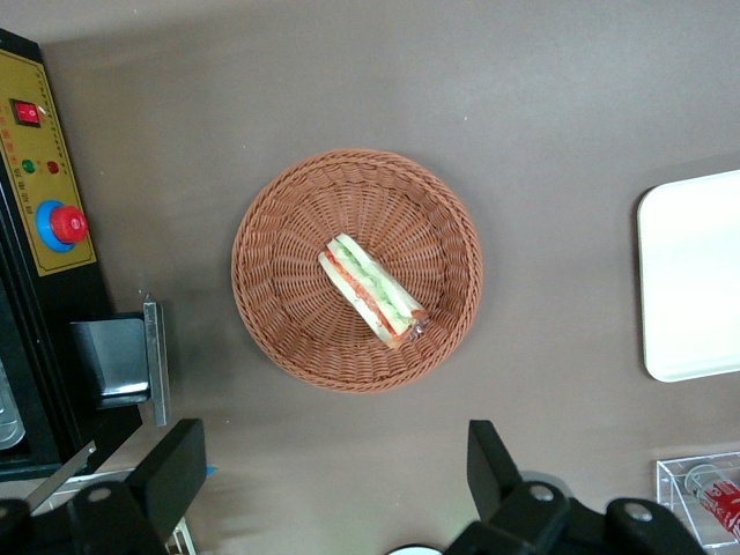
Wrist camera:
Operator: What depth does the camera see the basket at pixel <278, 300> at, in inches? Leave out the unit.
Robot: 22.6
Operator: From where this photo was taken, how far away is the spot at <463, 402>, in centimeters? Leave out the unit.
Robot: 62.3
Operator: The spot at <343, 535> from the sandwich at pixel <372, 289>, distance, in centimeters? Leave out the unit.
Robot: 43.1
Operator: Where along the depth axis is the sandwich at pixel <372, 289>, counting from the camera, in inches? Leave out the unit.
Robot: 19.3
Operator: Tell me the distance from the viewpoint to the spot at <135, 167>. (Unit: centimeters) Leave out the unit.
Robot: 54.7
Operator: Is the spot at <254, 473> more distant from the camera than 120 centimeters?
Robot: no
